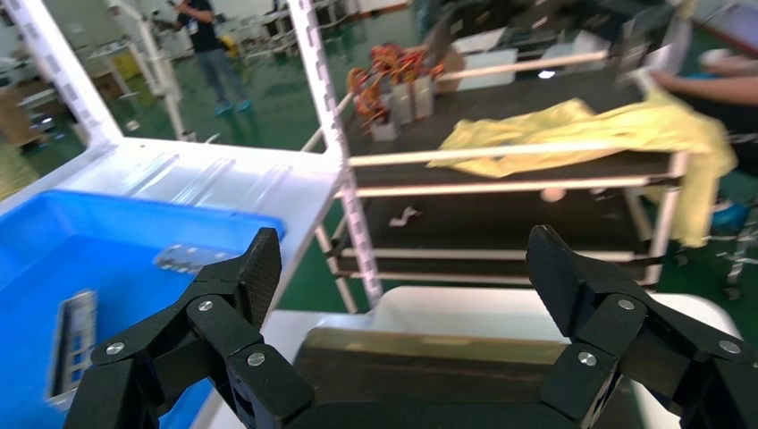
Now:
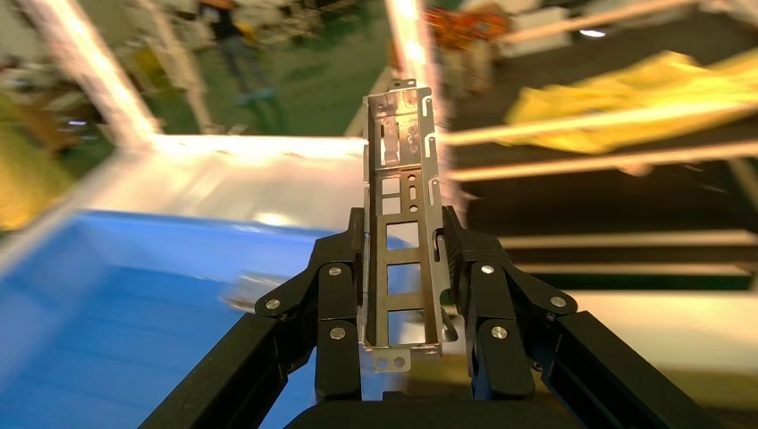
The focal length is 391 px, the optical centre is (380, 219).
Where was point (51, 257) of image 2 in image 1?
[24, 221]
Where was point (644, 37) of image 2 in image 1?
[562, 84]
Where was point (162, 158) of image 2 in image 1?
[124, 157]
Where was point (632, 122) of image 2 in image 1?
[529, 155]
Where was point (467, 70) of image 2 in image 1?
[412, 100]
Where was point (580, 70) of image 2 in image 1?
[505, 108]
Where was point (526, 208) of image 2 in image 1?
[458, 224]
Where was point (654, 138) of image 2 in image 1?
[548, 168]
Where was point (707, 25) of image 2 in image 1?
[612, 78]
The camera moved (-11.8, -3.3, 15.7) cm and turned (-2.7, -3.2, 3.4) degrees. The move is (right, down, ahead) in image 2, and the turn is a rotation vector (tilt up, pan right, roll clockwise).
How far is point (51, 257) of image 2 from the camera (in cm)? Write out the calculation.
In image 1: (24, 221)
Lens distortion: small
Corrected for the turn = (24, 221) rotated by (2.7, 3.2, -3.4) degrees = (62, 222)
Shift in y = 222 - 257 = -35 px
Pixels from centre = 222 - 219 = 3 px
Depth = (focal length × move down - pixels from centre × move ahead) / shift = (391 × (-3.3) - 3 × 15.7) / (-35) = (-1290.3 - 47.1) / (-35) = -1337.4 / (-35) = 38.2 cm
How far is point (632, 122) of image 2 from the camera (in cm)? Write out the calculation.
In image 1: (529, 155)
Lens distortion: small
Corrected for the turn = (529, 155) rotated by (2.7, 3.2, -3.4) degrees = (551, 124)
Shift in x = 551 - 632 = -81 px
Pixels from centre = 551 - 380 = 171 px
Depth = (focal length × move right - pixels from centre × move ahead) / shift = (391 × (-11.8) - 171 × 15.7) / (-81) = (-4613.8 - 2684.7) / (-81) = -7298.5 / (-81) = 90.1 cm
